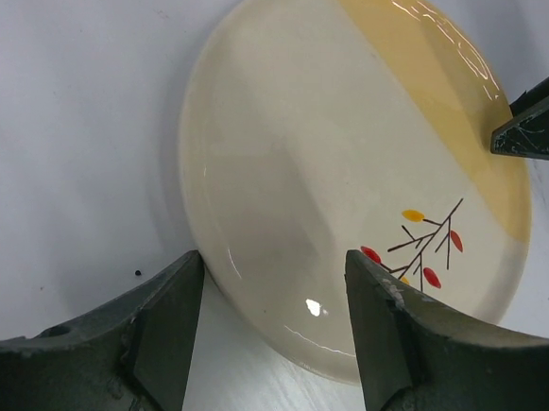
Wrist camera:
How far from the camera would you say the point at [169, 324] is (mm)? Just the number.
100
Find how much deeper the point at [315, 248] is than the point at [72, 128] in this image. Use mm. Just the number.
26
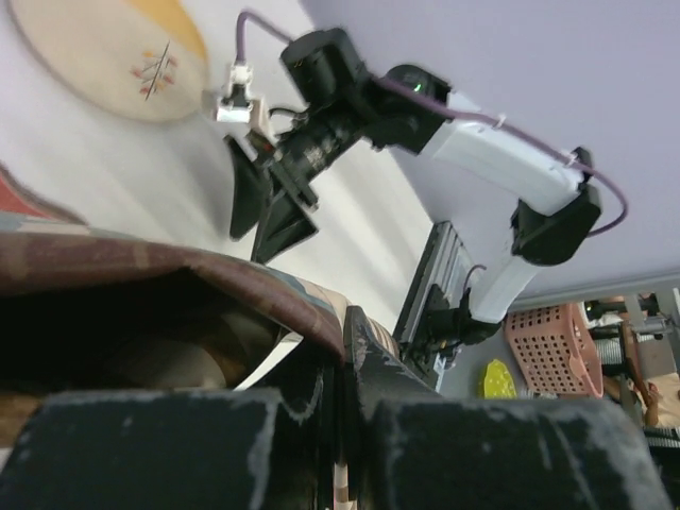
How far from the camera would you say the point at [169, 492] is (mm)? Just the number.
29
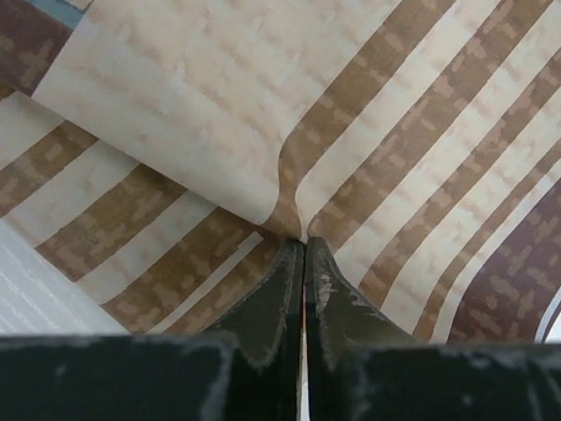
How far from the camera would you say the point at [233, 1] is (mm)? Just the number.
123
